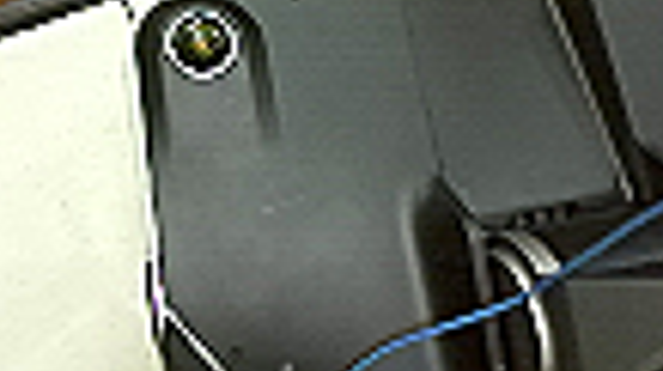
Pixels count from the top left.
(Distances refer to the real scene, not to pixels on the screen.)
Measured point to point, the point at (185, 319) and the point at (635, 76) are 45.1 cm apart.
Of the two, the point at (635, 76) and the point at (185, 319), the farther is the point at (635, 76).
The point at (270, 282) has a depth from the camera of 41.8 cm.
